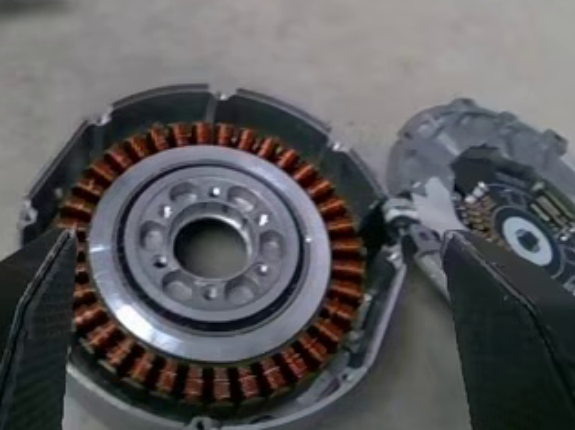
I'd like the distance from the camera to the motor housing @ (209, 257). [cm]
I'd estimate 17 cm.
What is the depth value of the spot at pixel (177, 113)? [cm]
Close to 18 cm.
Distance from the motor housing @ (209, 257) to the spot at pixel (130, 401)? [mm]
My estimate is 37 mm.
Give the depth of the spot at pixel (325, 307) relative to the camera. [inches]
6 in or so.
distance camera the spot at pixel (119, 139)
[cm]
Somewhere near 17 cm.
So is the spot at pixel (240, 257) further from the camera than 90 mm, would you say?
Yes
